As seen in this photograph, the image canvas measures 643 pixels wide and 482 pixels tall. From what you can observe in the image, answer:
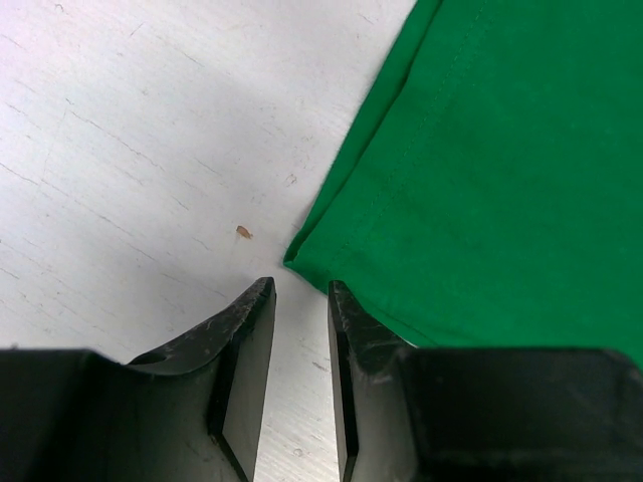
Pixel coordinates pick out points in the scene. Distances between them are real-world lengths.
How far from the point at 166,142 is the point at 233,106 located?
31 mm

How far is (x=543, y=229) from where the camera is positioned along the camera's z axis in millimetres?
161

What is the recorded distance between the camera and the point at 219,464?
78mm

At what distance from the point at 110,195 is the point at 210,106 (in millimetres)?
56

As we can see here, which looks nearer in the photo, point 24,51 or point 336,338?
point 336,338

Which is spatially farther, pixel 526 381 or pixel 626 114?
pixel 626 114

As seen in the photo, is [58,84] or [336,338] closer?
[336,338]

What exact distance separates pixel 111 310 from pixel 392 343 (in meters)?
0.136

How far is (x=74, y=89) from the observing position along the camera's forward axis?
15.5cm

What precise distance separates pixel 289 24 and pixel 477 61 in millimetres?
73

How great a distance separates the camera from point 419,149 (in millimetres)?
156

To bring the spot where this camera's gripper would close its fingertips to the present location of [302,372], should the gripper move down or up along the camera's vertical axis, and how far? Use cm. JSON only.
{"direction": "down", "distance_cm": 4.0}

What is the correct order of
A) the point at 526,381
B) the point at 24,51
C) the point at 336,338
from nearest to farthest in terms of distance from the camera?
the point at 526,381, the point at 336,338, the point at 24,51

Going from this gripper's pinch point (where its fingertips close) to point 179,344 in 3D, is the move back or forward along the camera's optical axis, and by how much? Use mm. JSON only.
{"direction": "back", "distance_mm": 65}

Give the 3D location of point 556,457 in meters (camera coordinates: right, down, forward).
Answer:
(0.018, 0.016, 0.029)

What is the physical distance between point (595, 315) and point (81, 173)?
0.225 m

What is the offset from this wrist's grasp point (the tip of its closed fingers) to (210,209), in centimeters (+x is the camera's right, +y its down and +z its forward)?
(-3.7, -3.1, 1.3)

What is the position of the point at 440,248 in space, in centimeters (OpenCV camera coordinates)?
(5.2, 0.2, 16.3)

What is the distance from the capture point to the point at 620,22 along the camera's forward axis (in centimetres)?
14.7

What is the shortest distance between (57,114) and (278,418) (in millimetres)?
159

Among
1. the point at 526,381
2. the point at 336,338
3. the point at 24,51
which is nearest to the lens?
the point at 526,381

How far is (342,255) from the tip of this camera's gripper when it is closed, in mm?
25

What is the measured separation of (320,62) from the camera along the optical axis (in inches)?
5.96

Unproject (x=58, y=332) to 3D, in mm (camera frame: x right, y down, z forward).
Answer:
(-113, 39, 173)

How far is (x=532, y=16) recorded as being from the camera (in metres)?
0.147

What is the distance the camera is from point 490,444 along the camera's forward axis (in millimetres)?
30

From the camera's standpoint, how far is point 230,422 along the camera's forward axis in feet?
0.256
